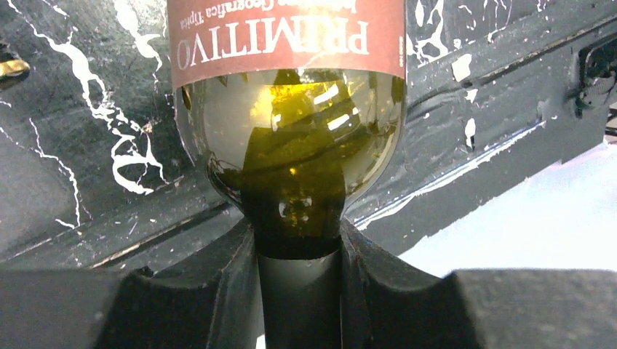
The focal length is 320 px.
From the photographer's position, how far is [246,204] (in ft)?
0.30

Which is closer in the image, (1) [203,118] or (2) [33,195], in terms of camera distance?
(1) [203,118]

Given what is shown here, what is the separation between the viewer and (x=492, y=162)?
29.6 cm

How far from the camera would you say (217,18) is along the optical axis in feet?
0.23

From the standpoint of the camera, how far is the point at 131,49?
16.5 cm

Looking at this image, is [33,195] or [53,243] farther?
[53,243]

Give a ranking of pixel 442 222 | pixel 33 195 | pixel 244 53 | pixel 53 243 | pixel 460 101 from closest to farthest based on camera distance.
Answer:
pixel 244 53, pixel 33 195, pixel 53 243, pixel 460 101, pixel 442 222

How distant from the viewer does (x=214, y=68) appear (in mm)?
73

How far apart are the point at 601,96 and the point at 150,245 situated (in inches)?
17.16

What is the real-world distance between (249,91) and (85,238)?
19.0 cm

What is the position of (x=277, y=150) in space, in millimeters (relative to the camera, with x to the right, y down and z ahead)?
(-6, -7, 78)

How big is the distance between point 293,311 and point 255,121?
0.06 metres

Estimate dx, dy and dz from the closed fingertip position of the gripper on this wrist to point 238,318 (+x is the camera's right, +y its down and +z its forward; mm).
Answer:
(-15, 21, -63)

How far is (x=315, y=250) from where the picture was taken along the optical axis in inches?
3.85

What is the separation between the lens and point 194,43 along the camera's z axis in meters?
0.07

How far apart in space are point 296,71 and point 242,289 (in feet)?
0.20

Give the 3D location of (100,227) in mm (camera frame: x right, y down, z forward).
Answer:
(-131, 32, 202)

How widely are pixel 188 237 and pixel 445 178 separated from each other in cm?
22.1

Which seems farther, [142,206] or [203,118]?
[142,206]

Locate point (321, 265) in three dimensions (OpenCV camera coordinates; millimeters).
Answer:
(6, 27, 96)

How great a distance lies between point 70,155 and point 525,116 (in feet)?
1.20

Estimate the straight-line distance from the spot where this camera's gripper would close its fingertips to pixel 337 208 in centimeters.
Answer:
5.8

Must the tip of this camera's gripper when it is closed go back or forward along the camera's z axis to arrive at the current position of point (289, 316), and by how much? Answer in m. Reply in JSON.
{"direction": "back", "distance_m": 0.050}

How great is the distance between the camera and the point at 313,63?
7.0 cm

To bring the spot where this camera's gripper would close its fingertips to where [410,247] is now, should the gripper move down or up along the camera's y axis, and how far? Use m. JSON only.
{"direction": "down", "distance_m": 0.048}

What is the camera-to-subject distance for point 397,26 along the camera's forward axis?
80 mm

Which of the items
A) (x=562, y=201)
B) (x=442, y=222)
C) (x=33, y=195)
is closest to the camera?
(x=33, y=195)
